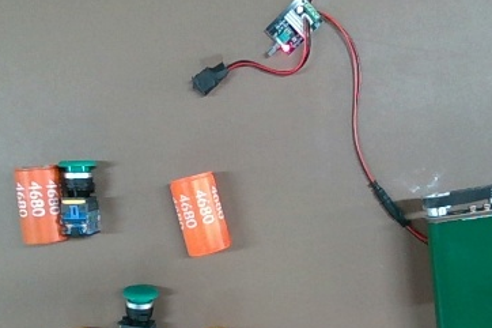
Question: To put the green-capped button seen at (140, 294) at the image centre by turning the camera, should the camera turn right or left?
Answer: left

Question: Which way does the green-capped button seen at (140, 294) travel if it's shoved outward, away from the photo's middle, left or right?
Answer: left

